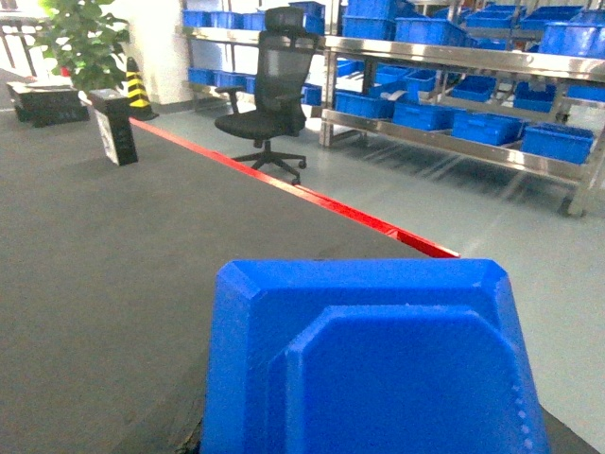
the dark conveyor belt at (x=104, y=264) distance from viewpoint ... 0.483 metres
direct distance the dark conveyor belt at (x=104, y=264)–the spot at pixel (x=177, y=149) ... 0.463 metres
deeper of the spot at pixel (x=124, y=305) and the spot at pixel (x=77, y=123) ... the spot at pixel (x=77, y=123)
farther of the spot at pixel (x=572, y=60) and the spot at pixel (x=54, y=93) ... the spot at pixel (x=572, y=60)
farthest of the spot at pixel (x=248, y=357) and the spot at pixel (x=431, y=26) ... the spot at pixel (x=431, y=26)
